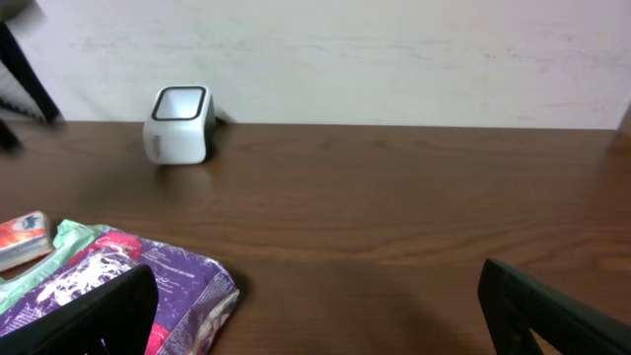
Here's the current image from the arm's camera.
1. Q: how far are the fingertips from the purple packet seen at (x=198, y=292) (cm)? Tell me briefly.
approx 15.5 cm
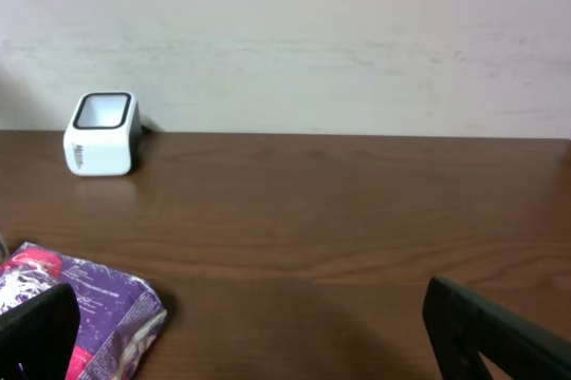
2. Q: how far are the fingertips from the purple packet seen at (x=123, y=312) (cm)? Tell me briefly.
approx 15.5 cm
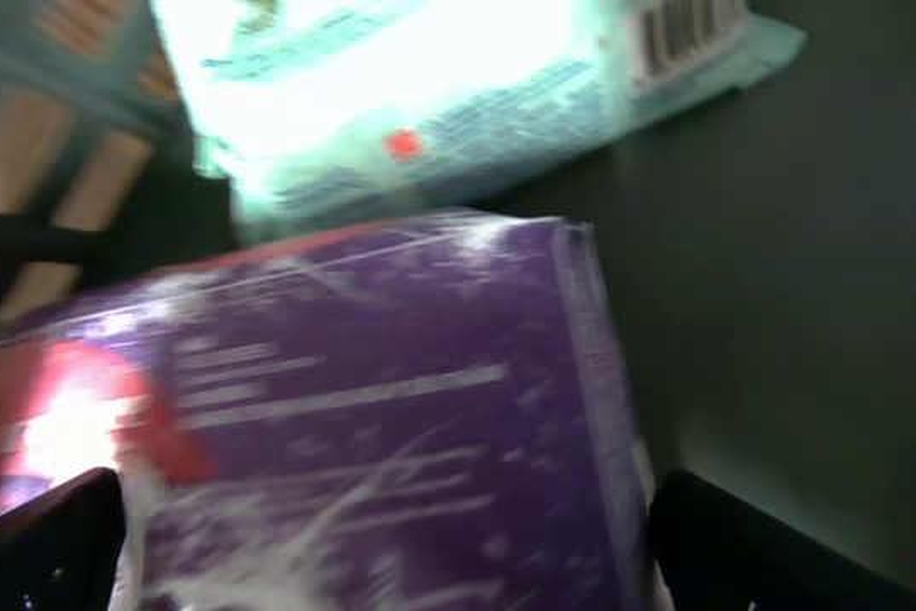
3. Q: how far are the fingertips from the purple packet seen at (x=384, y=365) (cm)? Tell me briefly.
approx 2.8 cm
